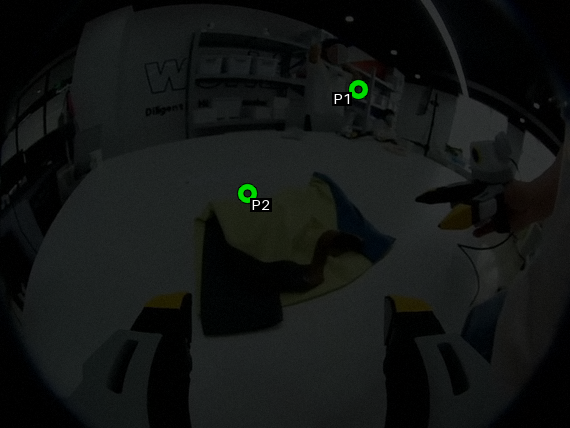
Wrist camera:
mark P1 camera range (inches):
109.5
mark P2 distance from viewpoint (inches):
15.9
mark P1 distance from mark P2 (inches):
140.0
